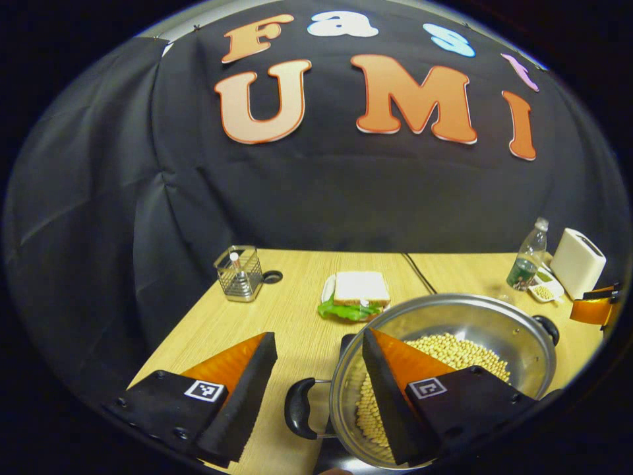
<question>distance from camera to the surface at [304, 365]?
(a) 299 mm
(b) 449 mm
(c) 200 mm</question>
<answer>(a) 299 mm</answer>
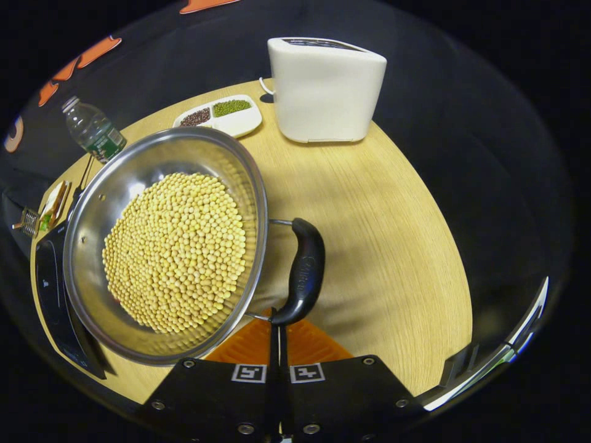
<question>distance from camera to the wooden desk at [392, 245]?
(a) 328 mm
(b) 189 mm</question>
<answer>(b) 189 mm</answer>
